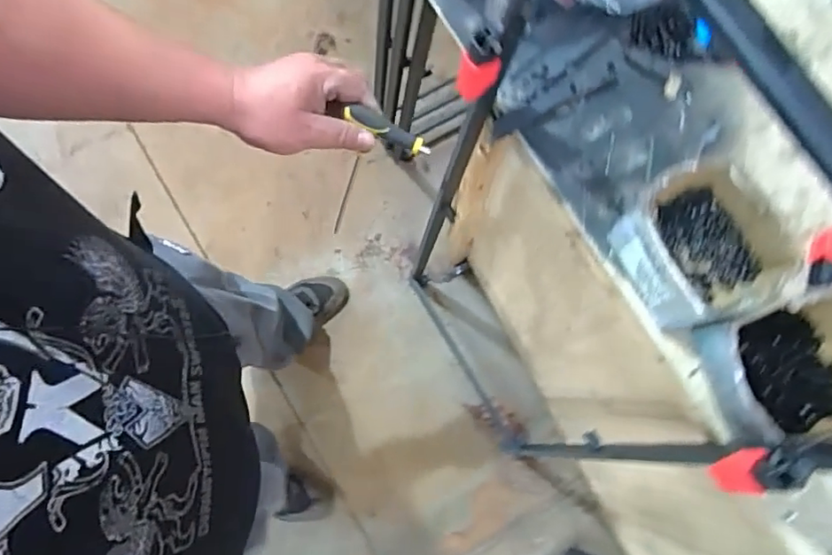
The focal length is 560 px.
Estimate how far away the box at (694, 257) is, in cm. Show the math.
Endpoints: (616, 268), (778, 218)
True size ≈ 18.8 cm
Apparent size = √((778 - 616)² + (268 - 218)²) = 170 px
Depth = focal length × true size / apparent size = 560 × 18.8 / 170 = 61.9 cm
